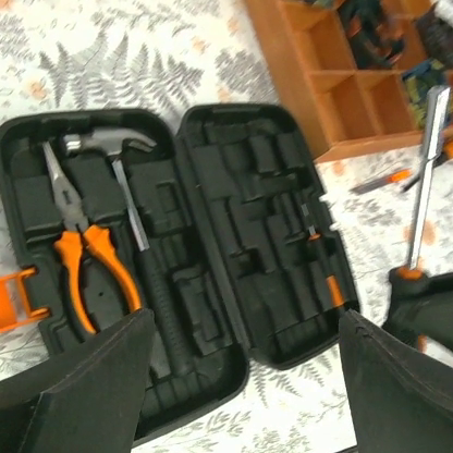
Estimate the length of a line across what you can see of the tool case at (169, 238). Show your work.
Physical span ≈ 25.1 cm
Edges: (125, 109), (226, 400)
Apparent span = √((226 − 125)² + (400 − 109)²) = 308 px
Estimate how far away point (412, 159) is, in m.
0.613
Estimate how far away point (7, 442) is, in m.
0.062
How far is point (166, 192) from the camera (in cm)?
36.1
